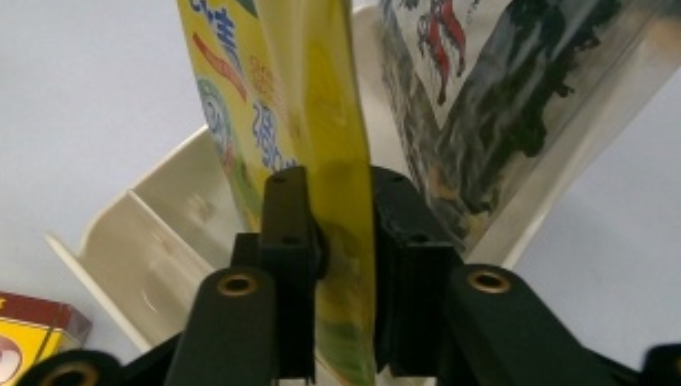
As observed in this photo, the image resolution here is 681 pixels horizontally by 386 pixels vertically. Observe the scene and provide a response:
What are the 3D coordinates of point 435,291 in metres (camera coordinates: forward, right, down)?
(0.078, 0.015, 0.015)

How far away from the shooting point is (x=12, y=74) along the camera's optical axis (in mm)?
309

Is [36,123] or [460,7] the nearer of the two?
[460,7]

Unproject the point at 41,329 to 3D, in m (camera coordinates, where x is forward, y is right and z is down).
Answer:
(0.199, -0.130, 0.059)

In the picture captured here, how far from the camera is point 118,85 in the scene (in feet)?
1.01

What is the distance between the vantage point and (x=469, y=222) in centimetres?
17.9

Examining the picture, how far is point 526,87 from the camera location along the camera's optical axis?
13.6 centimetres

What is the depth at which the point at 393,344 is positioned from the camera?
0.08 m

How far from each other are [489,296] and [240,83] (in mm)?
88

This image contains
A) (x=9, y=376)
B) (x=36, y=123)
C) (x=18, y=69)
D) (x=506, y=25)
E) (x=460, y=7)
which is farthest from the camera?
(x=18, y=69)

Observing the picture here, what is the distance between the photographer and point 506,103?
0.475 feet

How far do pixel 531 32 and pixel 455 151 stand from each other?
0.172 feet

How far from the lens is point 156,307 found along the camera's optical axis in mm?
223

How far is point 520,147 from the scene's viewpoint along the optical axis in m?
0.14

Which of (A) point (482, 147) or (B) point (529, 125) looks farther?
(A) point (482, 147)

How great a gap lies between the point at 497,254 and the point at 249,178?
8.6cm

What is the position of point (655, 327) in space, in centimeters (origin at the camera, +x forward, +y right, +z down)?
(24.7, 14.9, 6.4)

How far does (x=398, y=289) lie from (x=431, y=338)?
10 millimetres

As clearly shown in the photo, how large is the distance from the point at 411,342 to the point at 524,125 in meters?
0.08

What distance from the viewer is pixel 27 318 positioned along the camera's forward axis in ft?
0.66

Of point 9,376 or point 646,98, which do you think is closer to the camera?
point 646,98

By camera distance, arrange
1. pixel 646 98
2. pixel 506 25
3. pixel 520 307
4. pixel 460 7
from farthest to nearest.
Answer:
pixel 460 7 > pixel 506 25 > pixel 646 98 > pixel 520 307

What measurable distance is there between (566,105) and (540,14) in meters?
0.03
